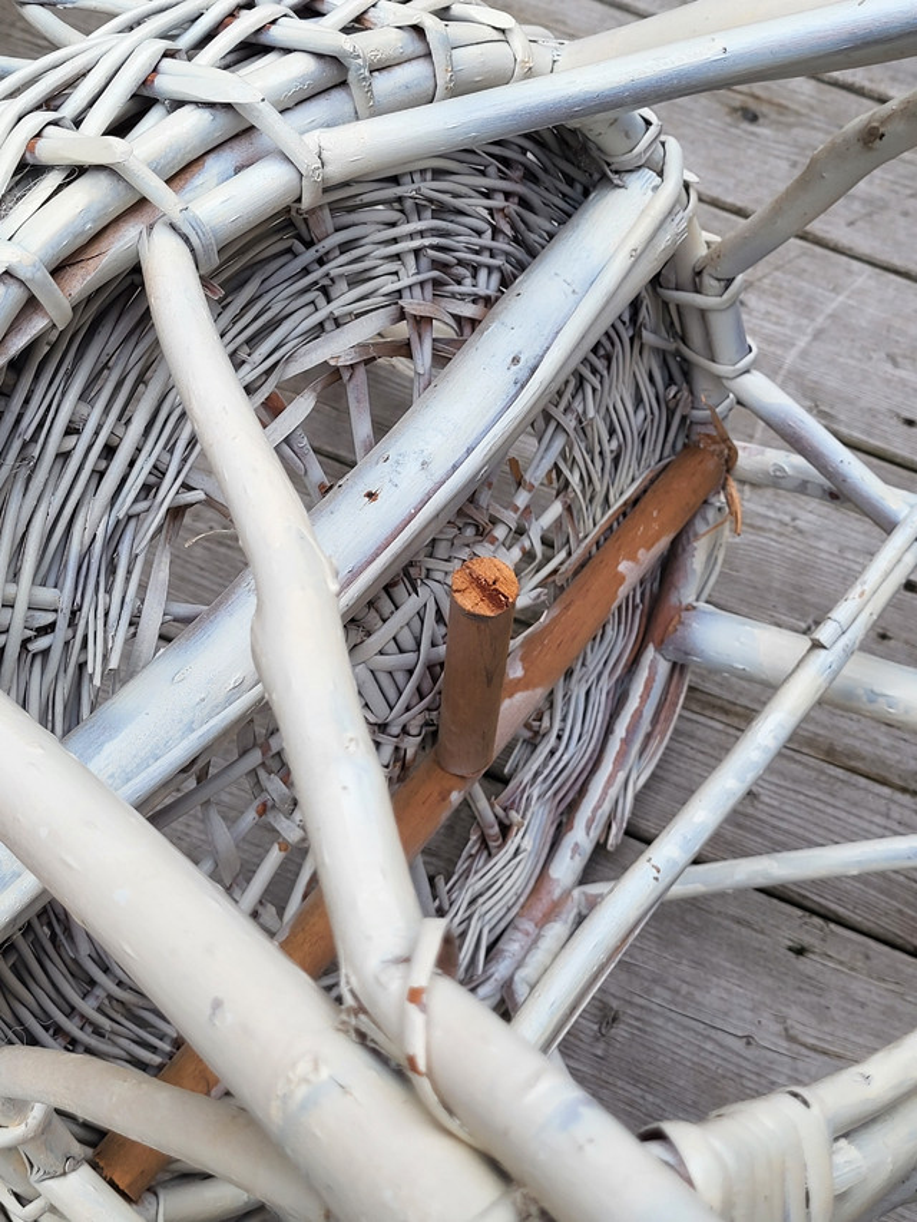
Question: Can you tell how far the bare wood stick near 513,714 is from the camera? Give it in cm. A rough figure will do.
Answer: 73 cm from the camera.

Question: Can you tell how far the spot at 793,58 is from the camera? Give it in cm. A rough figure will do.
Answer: 59 cm from the camera.

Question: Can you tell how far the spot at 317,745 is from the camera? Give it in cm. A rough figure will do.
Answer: 46 cm from the camera.

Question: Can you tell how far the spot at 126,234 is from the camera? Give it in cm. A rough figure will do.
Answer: 54 cm from the camera.

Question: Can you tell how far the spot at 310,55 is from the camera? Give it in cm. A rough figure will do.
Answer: 57 cm from the camera.

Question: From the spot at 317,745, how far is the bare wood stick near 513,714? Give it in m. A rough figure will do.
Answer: About 0.28 m.

